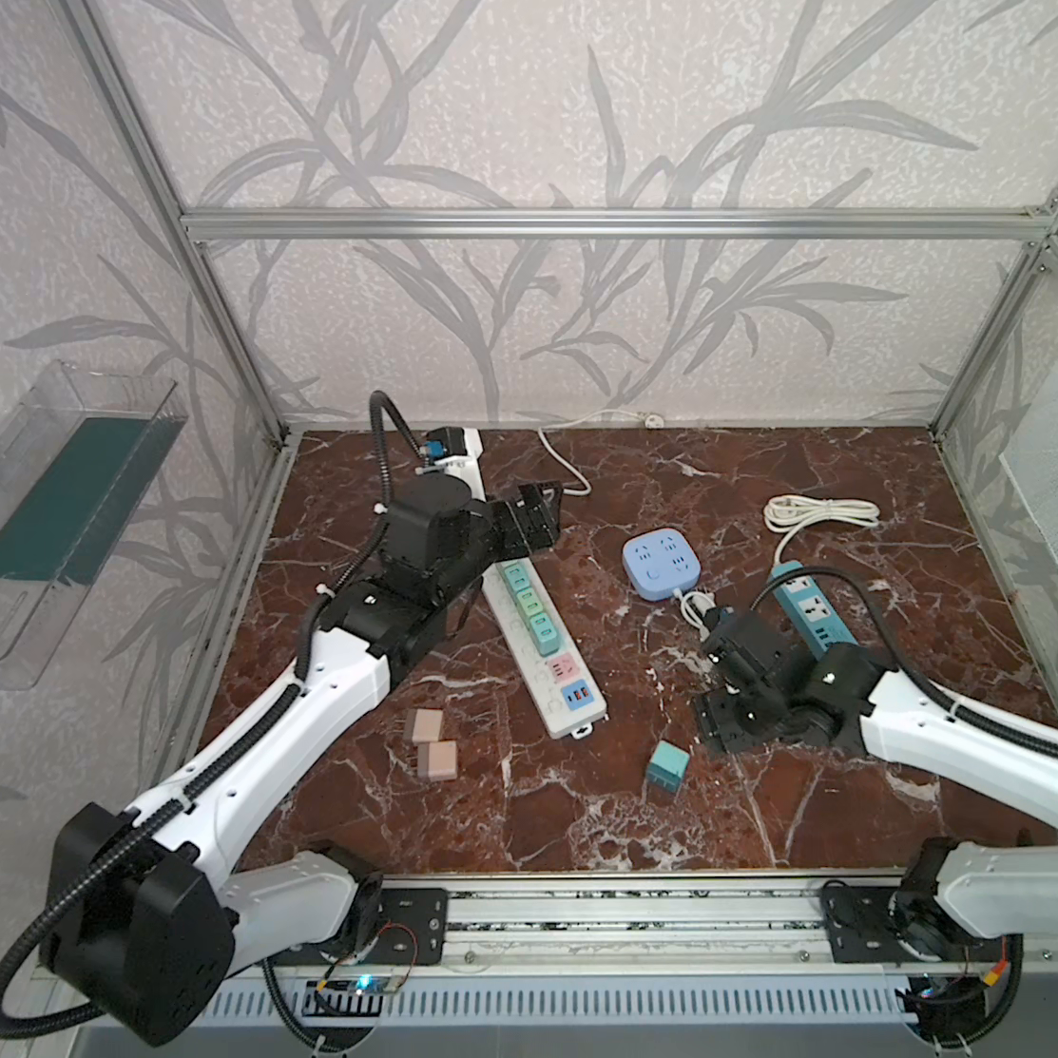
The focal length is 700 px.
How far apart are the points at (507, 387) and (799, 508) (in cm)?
53.6
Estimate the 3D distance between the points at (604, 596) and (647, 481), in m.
0.238
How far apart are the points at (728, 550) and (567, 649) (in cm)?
31.2
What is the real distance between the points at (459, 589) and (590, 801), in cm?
37.2
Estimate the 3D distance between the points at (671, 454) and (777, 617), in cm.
34.6
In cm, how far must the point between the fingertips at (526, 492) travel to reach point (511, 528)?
10.7
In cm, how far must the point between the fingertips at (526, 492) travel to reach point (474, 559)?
15.1
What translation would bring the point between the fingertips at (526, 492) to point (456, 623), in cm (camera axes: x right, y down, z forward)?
-6.2, 13.0, -9.2
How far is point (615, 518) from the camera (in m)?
1.129
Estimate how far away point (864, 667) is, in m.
0.583
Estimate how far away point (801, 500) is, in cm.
111.6
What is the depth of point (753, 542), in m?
1.095
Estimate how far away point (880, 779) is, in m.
0.864
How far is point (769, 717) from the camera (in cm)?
66.4
